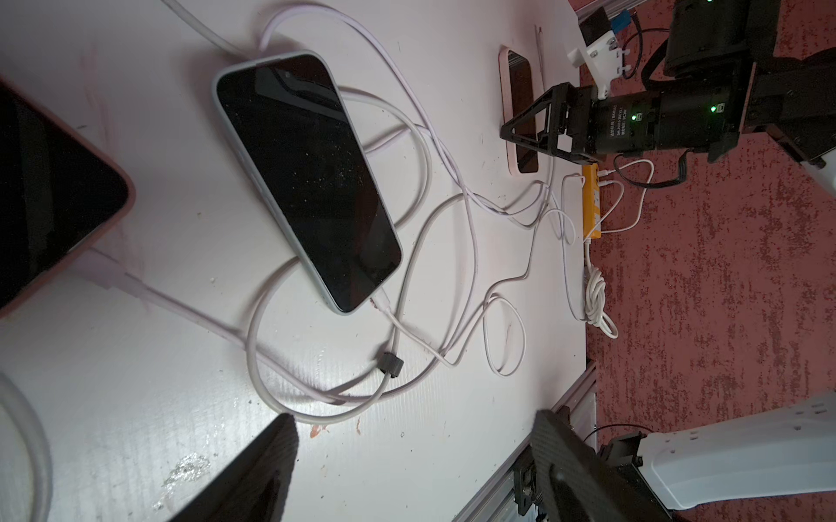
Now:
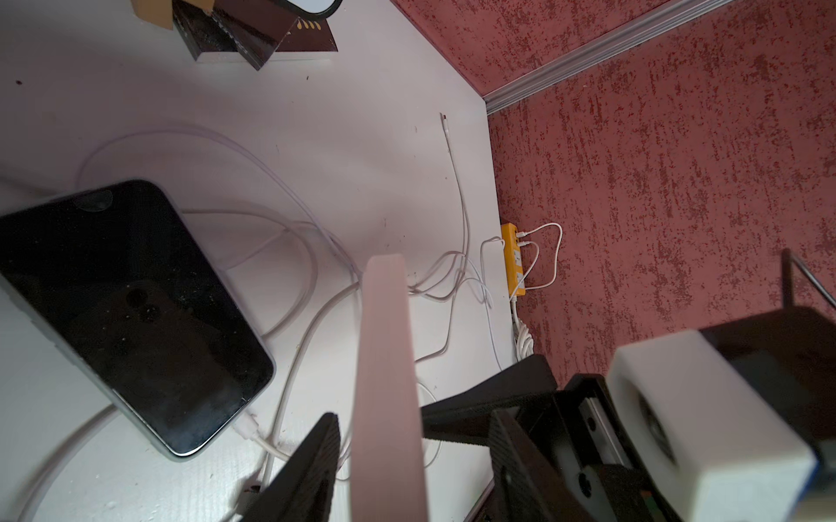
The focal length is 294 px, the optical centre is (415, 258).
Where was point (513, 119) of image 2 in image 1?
hidden
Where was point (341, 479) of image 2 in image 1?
[449, 363]
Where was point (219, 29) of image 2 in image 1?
out of view
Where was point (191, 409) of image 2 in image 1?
[348, 273]
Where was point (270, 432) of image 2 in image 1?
[395, 311]
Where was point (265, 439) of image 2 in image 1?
[393, 314]
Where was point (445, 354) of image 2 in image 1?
[525, 280]
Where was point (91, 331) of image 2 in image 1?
[285, 187]
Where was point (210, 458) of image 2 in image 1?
[356, 321]
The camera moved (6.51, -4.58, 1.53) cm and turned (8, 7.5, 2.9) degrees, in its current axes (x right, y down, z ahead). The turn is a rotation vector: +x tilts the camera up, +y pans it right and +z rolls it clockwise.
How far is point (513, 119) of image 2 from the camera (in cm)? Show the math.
In image 1: hidden, so can't triangulate
Estimated depth ≈ 72.9 cm
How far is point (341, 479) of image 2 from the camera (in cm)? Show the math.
In image 1: (449, 363)
Lens distortion: small, but non-square pixels can throw off triangulation
Estimated depth ≈ 26.5 cm
